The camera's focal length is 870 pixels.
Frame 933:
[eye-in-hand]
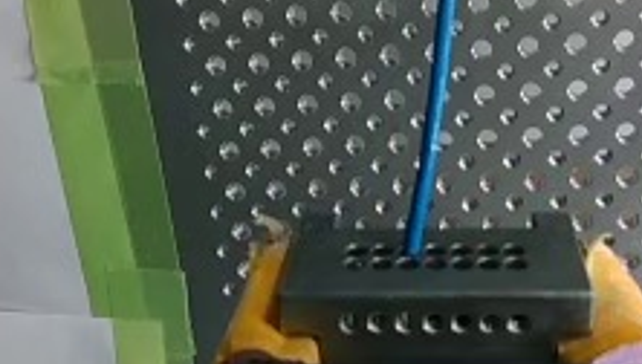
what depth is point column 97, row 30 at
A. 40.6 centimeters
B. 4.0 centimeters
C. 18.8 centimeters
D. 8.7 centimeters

A.

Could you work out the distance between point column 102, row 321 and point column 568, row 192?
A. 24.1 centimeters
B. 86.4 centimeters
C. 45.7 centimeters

A.

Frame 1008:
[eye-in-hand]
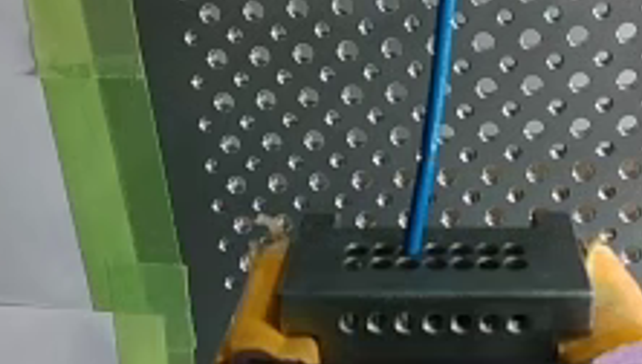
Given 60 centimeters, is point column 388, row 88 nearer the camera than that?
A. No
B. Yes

B.

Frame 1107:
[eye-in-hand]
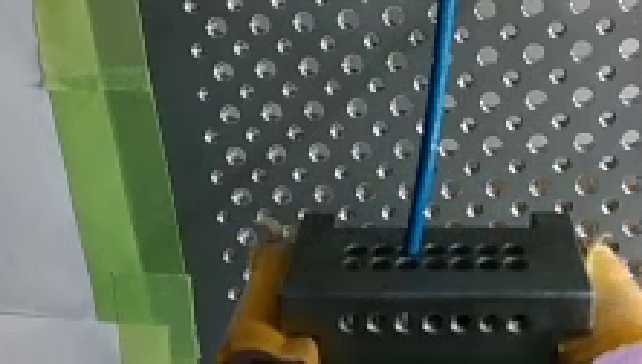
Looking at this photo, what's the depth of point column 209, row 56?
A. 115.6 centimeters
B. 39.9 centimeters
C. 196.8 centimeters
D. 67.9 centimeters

B.

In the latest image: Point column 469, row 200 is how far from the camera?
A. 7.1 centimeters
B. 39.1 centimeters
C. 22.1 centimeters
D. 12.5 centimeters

B.

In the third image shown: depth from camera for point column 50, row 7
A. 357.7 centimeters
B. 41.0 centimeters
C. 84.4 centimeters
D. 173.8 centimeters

B.

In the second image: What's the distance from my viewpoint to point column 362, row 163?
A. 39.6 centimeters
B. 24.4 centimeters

A.

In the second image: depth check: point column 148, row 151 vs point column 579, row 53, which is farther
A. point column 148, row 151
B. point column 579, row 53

A.

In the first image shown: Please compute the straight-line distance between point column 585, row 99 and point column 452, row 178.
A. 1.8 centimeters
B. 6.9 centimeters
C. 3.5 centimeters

B.

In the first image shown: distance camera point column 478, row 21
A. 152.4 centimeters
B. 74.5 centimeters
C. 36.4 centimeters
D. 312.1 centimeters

C.

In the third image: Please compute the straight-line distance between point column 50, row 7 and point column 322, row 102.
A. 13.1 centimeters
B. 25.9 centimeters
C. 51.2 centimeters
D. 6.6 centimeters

A.

